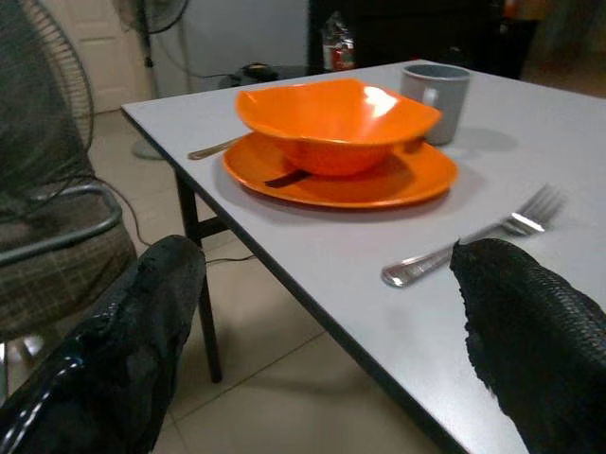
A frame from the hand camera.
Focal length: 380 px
1. Which is at a greater distance from the camera, the fork at (524, 222) or pixel (426, 168)?
1. the fork at (524, 222)
2. pixel (426, 168)
2
2. Compute the depth of pixel (515, 257) in camera coordinates.
1. 8.2 cm
2. 12.4 cm
3. 18.9 cm
4. 5.4 cm
1
3. How far away from the viewer does pixel (165, 339) sit?
1. 4.7 cm
2. 2.9 cm
3. 12.1 cm
4. 7.5 cm
4
4. From the fork at (524, 222), how far is pixel (165, 339)?
1. 33.8 cm
2. 53.9 cm
3. 21.2 cm
4. 13.3 cm
1
5. Measure how far pixel (426, 168) and pixel (515, 237) are from each other.
1. 7.2 cm
2. 4.4 cm
3. 12.0 cm
4. 19.9 cm
3
